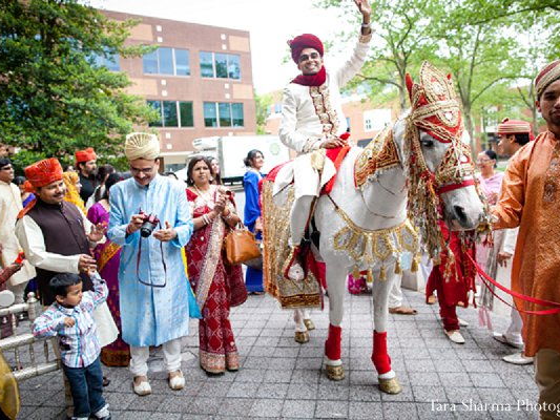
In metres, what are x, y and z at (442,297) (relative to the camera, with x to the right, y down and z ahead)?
(1.76, 0.95, 4.04)

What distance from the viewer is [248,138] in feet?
81.7

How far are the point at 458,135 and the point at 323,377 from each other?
2415 mm

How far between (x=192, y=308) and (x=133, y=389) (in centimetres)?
84

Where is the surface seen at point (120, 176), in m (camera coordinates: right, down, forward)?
(-1.82, -0.38, 4.38)

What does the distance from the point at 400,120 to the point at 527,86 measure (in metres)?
27.3

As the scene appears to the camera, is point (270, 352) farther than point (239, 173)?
No

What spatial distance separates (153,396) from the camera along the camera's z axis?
329cm

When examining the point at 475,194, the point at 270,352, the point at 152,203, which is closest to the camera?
the point at 475,194

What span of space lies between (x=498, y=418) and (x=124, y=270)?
3.09m

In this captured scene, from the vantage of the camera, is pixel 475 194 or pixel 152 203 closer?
pixel 475 194

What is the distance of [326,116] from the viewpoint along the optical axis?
3.43 m

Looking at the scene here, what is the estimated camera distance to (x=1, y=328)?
3.77 m

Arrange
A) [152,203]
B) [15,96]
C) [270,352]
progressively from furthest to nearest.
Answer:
[15,96]
[270,352]
[152,203]

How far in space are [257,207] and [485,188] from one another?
3170mm

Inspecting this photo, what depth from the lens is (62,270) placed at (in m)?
2.92

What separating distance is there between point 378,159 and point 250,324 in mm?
3033

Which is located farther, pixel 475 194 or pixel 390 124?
pixel 390 124

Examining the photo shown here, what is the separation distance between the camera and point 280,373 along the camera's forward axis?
353 centimetres

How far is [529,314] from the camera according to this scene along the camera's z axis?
228 centimetres

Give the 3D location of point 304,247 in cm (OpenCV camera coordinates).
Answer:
(22, 33, 339)

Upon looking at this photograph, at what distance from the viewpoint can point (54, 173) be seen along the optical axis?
2.99 meters

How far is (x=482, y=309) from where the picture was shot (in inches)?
150
